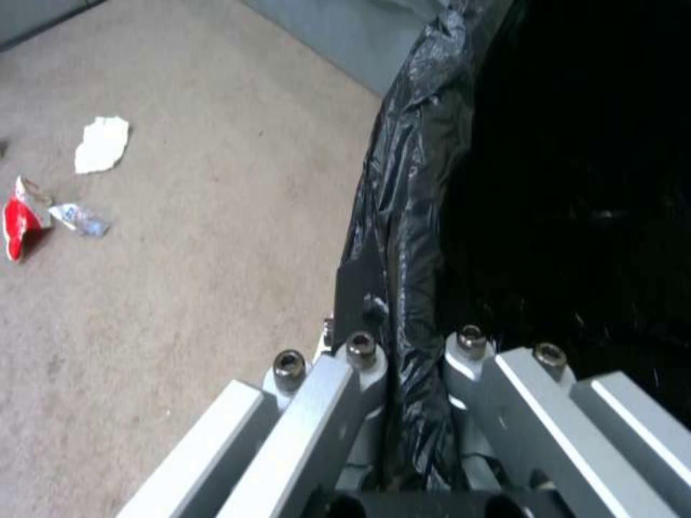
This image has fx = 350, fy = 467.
Operator: Nearer to camera: the red wrapper, or the point at (395, 197)? If it isn't there, say "not visible".
Robot: The point at (395, 197)
Operator: distance camera the point at (169, 322)
Robot: 54.9 centimeters
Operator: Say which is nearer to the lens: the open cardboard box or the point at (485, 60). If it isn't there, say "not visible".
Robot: not visible
